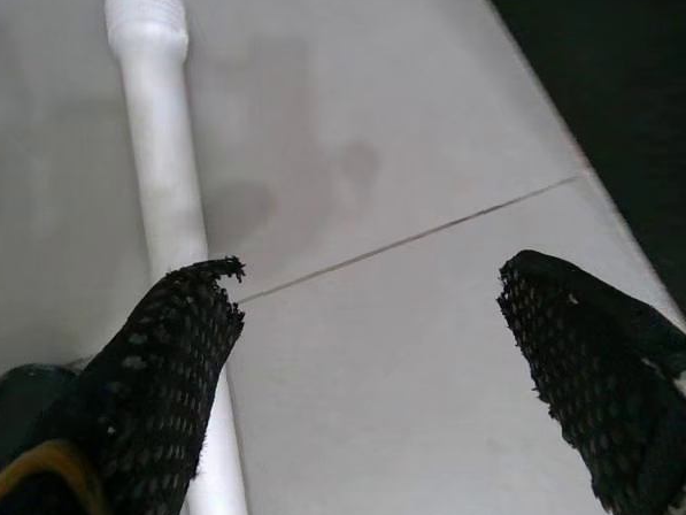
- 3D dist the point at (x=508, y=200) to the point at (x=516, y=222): 1.6 centimetres
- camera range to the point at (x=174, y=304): 7.7 centimetres
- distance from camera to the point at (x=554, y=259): 8.9 centimetres
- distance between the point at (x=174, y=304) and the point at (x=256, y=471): 21.2 centimetres
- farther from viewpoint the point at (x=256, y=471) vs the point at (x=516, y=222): the point at (x=516, y=222)
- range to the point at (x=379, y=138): 29.1 centimetres
